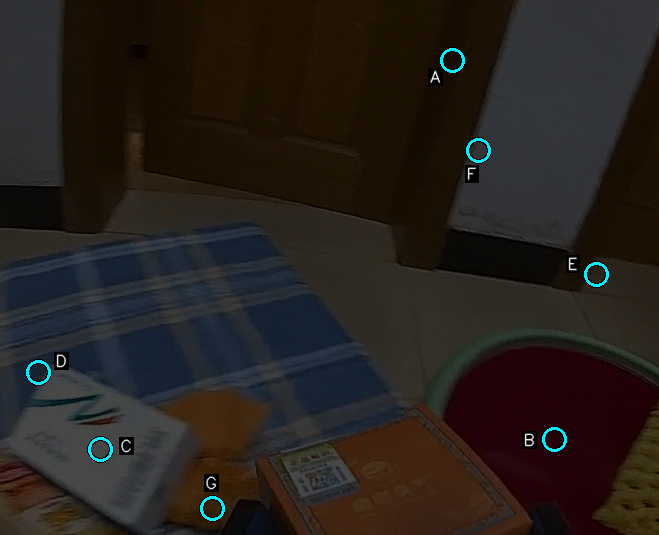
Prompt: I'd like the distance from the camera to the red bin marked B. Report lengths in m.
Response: 0.460 m from the camera.

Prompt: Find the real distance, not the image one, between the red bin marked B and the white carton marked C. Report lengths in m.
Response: Best guess: 0.384 m.

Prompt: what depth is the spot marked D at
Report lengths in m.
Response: Roughly 0.301 m.

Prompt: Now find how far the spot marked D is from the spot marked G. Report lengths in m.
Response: ~0.146 m

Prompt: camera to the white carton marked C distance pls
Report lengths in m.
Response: The camera is 0.225 m from the white carton marked C.

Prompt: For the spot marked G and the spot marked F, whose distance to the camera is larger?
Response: Probably the spot marked F.

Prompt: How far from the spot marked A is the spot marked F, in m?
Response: Straight line: 0.229 m.

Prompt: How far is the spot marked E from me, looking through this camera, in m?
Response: The spot marked E sits about 1.674 m away.

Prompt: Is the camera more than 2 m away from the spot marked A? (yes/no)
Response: no

